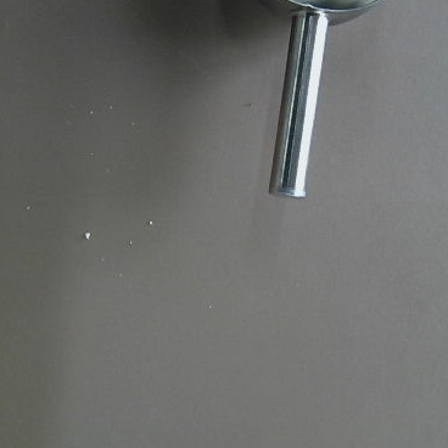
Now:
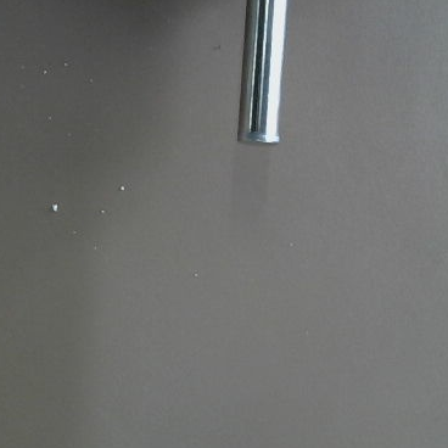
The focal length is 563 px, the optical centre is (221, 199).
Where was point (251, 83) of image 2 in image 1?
[284, 143]
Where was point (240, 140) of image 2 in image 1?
[271, 192]
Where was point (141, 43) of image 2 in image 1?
[181, 95]
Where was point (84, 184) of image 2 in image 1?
[116, 216]
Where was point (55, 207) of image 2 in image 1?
[87, 235]
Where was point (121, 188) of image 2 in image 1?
[149, 222]
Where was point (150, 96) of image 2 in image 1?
[184, 143]
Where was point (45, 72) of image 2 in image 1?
[92, 112]
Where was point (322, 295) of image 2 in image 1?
[320, 333]
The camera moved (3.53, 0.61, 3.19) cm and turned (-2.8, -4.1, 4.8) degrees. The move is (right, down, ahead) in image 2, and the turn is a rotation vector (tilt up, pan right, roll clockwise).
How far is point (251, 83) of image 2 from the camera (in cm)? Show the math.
Same point in image 1: (284, 143)
Lens distortion: small
Without the rotation = (284, 143) rotated by (2.8, 4.1, -4.8) degrees = (320, 107)
Parallax in x = 320 - 251 = 69 px
Pixels from centre = 320 - 221 = 99 px
Depth = (focal length × move right - pixels from centre × move ahead) / parallax = (563 × 3.53 - 99 × 3.19) / 69 = (1987.39 - 315.81) / 69 = 1671.58 / 69 = 24.2 cm
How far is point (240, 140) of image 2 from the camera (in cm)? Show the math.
Same point in image 1: (271, 192)
Lens distortion: small
Without the rotation = (271, 192) rotated by (2.8, 4.1, -4.8) degrees = (310, 158)
Parallax in x = 310 - 240 = 70 px
Pixels from centre = 310 - 221 = 89 px
Depth = (focal length × move right - pixels from centre × move ahead) / parallax = (563 × 3.53 - 89 × 3.19) / 70 = (1987.39 - 283.91) / 70 = 1703.48 / 70 = 24.3 cm
